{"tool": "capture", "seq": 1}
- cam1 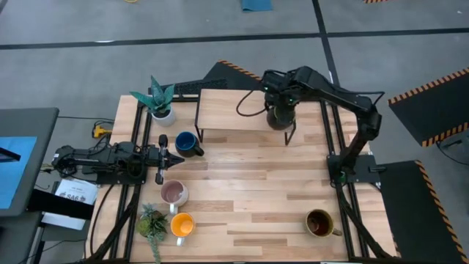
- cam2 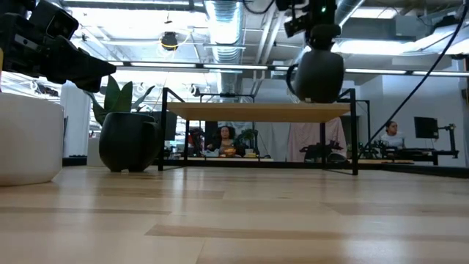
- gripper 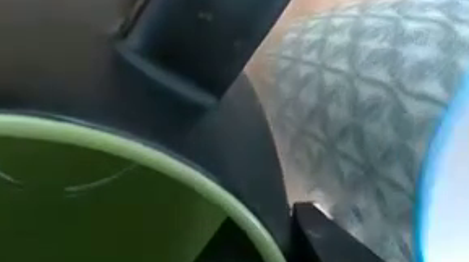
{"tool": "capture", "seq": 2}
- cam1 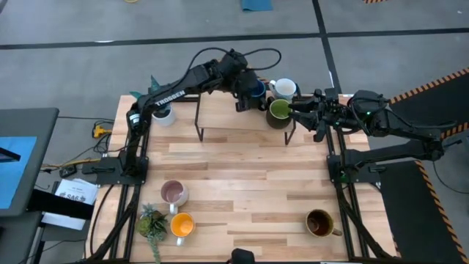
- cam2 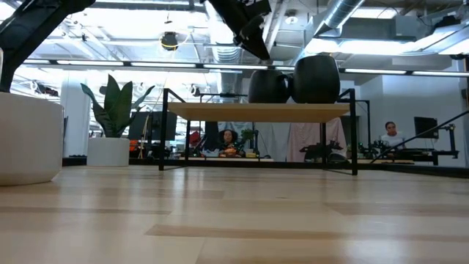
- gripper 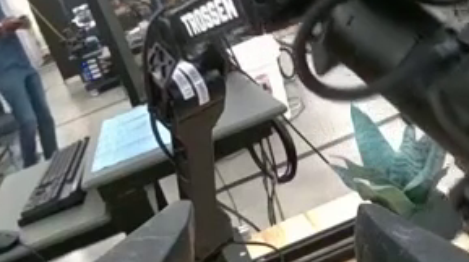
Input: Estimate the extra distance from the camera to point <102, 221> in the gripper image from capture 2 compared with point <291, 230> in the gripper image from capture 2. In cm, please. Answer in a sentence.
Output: Compared with point <291, 230> in the gripper image from capture 2, point <102, 221> in the gripper image from capture 2 is farther from the lens by 19.8 cm.
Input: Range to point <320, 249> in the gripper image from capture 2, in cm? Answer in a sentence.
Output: Point <320, 249> in the gripper image from capture 2 appears at a camera distance of 86.2 cm.
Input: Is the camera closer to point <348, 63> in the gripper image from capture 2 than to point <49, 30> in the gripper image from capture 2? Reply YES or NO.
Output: YES
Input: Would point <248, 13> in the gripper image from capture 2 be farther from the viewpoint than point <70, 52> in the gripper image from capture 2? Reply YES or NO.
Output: NO
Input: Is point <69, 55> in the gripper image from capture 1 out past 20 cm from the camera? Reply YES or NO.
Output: NO
